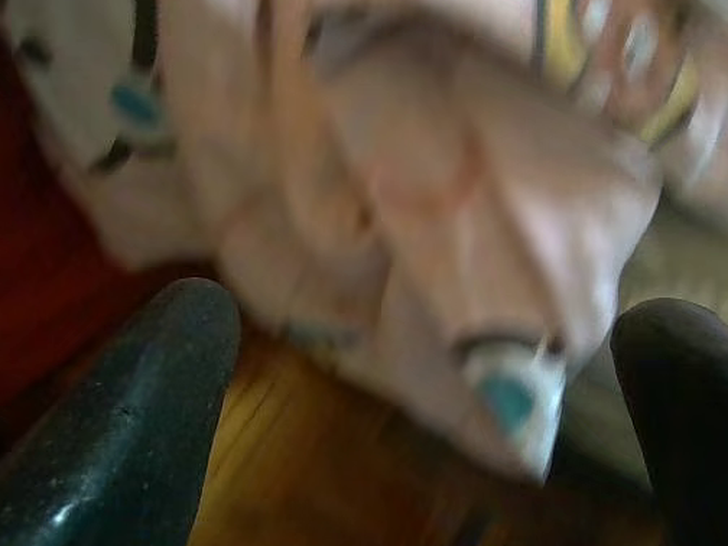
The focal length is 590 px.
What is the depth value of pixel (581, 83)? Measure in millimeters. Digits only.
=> 170
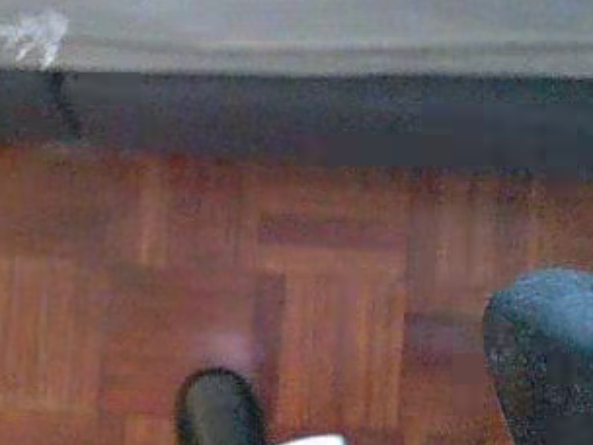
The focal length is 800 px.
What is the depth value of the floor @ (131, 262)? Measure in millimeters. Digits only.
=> 667
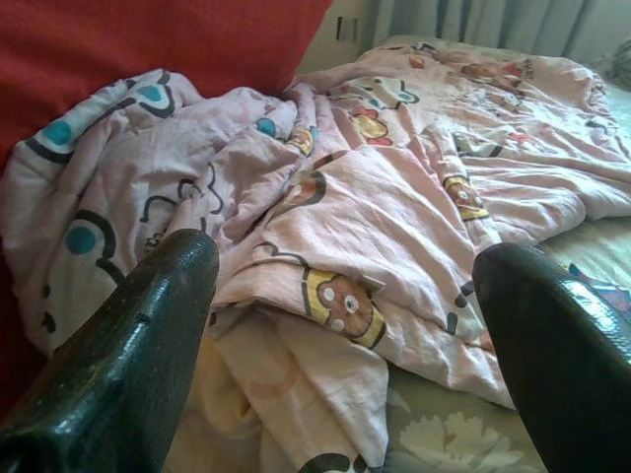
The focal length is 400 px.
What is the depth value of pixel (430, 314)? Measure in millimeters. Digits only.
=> 331
